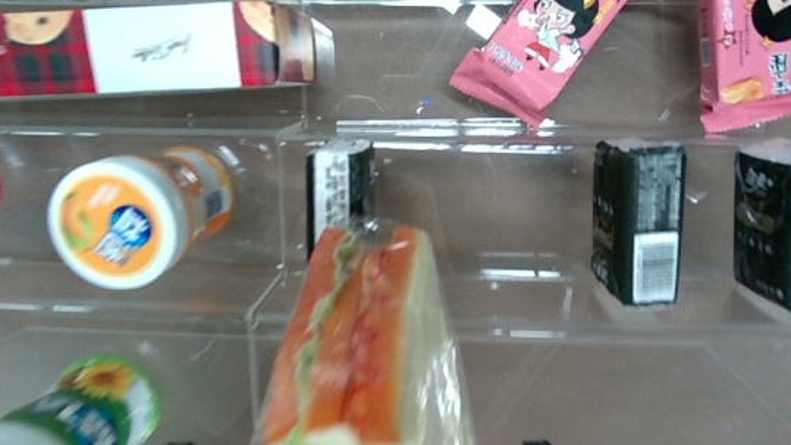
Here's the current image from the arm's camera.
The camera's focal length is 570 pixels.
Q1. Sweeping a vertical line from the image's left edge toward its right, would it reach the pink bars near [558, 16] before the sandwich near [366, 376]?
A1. No.

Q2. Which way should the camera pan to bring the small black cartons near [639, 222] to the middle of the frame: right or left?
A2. Right.

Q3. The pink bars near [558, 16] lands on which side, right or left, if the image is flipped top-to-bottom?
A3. Right.

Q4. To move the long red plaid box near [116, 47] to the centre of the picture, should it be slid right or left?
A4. Right.

